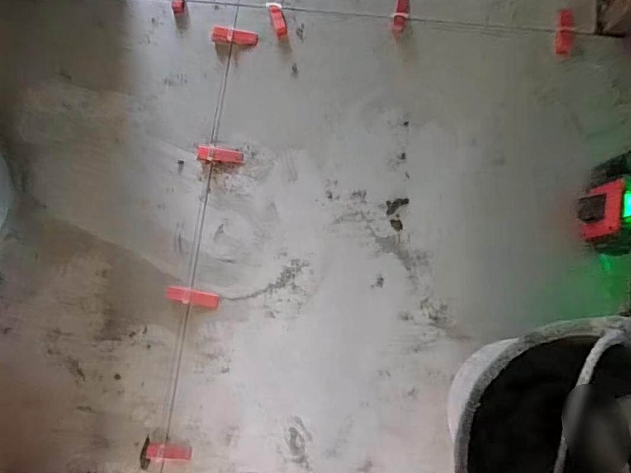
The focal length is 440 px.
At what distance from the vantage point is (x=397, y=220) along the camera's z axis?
783 mm

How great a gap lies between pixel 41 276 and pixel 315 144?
556 mm

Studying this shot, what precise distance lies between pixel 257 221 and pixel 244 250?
57 mm

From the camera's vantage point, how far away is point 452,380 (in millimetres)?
742

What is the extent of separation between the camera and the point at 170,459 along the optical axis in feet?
2.485

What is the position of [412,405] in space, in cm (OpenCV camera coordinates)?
(16.4, 28.5, 74.9)

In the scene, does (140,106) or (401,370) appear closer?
(401,370)

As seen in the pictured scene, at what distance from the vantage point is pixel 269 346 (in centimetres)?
77.4

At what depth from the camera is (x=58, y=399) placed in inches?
30.73

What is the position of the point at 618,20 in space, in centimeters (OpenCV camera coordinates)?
(51.1, -36.5, 75.1)

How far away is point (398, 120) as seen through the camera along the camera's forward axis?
2.627ft

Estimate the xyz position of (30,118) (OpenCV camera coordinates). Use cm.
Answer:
(-52.6, -21.8, 82.2)

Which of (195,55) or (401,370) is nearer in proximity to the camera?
(401,370)

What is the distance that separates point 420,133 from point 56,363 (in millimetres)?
767

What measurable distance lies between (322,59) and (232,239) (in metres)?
0.374

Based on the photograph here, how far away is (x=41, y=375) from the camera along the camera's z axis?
0.790 meters

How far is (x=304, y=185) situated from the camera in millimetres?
801

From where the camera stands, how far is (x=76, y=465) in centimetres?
76.6

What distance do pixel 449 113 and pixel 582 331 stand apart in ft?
1.412

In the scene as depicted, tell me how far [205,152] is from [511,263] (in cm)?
59.1

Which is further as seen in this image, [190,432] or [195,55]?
[195,55]
